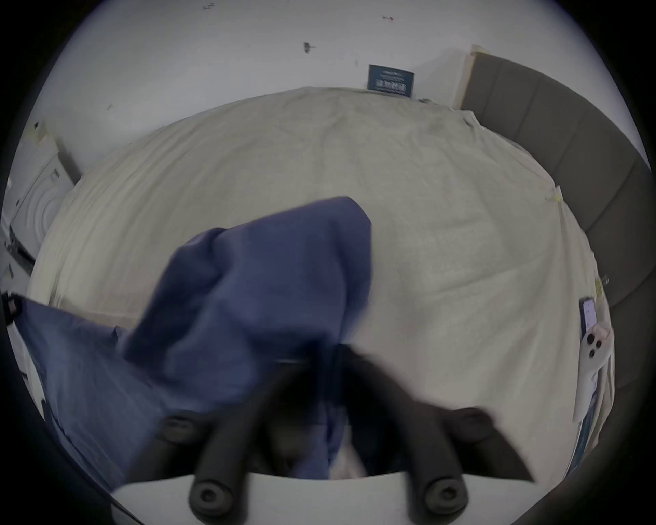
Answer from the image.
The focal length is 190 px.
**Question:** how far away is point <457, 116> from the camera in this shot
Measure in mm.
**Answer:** About 376 millimetres

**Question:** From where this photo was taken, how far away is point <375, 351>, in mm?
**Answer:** About 108 millimetres

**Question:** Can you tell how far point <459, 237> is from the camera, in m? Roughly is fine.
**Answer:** About 0.15 metres

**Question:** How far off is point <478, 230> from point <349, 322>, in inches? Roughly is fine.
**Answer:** About 6 inches

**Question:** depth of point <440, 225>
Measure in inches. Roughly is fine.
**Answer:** About 6 inches

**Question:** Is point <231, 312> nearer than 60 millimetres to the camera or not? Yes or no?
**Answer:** No

